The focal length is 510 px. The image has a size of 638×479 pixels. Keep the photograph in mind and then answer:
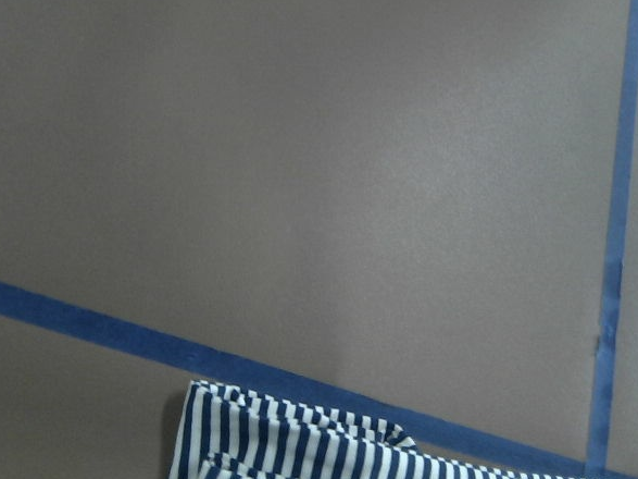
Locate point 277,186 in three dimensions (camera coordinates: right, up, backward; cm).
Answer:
(-1.6, 2.1, -19.7)

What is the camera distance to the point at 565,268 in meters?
0.221

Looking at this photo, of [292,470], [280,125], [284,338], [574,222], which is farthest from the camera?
[574,222]

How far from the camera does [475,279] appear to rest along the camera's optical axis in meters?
0.209

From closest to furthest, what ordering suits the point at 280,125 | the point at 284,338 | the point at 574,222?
the point at 284,338 < the point at 280,125 < the point at 574,222

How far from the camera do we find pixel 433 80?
0.228 metres

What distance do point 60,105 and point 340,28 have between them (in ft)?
0.389

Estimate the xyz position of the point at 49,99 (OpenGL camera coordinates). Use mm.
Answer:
(-98, 51, -184)

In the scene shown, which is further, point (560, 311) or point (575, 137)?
point (575, 137)

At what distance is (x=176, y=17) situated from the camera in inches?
8.04

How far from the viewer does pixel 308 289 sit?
19.0 cm

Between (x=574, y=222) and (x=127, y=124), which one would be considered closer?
(x=127, y=124)

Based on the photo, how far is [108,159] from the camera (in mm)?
184

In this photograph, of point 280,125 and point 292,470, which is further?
point 280,125

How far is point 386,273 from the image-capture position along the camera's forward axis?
0.655 ft

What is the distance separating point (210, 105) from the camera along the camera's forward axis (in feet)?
0.652

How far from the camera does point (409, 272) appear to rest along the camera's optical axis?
0.664 ft

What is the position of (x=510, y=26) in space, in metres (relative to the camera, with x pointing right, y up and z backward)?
(0.093, 0.104, -0.247)

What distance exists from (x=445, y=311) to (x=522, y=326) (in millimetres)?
35

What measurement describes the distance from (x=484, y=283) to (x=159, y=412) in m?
0.134

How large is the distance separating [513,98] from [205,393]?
0.613 ft

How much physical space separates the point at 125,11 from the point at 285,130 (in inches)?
3.05

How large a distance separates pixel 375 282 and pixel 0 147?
0.143 meters
